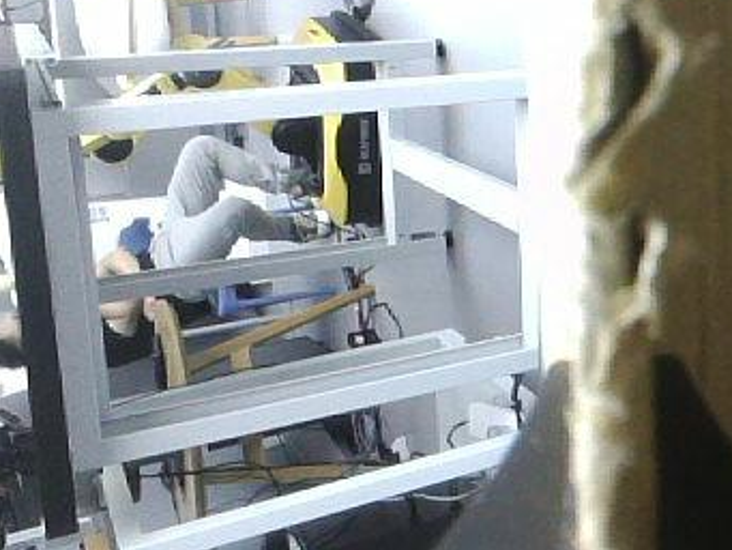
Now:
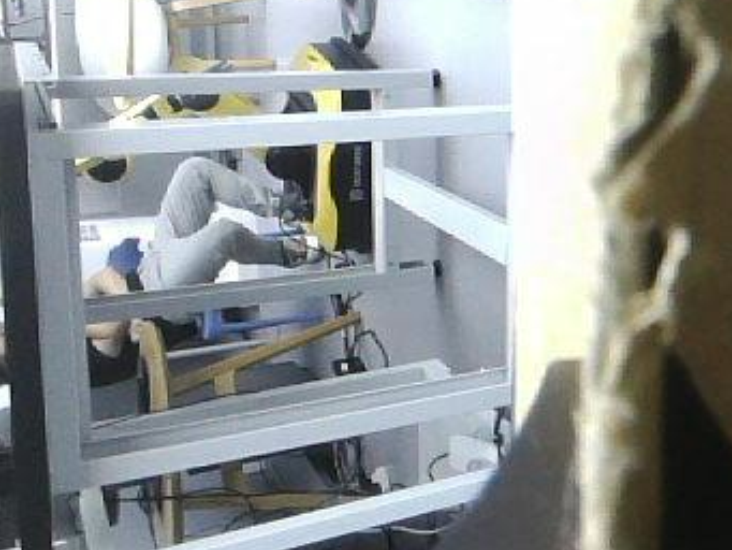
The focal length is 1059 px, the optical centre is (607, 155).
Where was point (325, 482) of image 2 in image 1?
[344, 453]
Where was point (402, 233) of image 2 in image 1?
[412, 204]
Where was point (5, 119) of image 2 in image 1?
[8, 100]
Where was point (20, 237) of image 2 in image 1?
[29, 219]
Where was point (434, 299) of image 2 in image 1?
[447, 269]
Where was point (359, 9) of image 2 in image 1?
out of view
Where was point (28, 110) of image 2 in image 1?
[31, 90]
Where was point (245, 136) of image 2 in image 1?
[250, 109]
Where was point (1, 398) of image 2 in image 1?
[18, 380]
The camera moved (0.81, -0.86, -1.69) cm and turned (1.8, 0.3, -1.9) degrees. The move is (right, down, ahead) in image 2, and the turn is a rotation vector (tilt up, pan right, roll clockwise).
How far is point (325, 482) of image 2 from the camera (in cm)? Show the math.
Match in image 1: (344, 453)
Lens distortion: small
With the camera's turn undone = (344, 453) rotated by (-1.8, -0.3, 1.9) degrees = (325, 481)
Parallax in y = 481 − 482 = -1 px, too small to triangulate
Depth ≈ 334.6 cm
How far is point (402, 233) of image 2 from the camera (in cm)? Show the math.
Match in image 1: (412, 204)
Lens distortion: small
With the camera's turn undone = (412, 204) rotated by (-1.8, -0.3, 1.9) degrees = (404, 231)
Parallax in x = 404 − 402 = 2 px, too small to triangulate
Depth ≈ 304.7 cm
